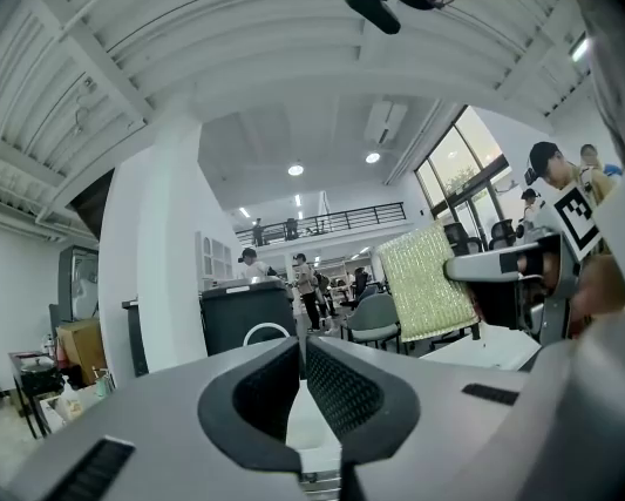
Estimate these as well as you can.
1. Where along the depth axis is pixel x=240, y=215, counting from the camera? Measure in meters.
Somewhere near 6.427 m.
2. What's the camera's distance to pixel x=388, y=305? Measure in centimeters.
The camera is 136.0 cm from pixel x=388, y=305.
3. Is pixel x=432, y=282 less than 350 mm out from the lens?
Yes
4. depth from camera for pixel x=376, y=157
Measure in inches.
Maybe 230.7 in.
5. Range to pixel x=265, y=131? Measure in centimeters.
Around 426.0 cm.
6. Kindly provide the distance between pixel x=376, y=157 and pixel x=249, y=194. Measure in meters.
They're about 4.829 m apart.
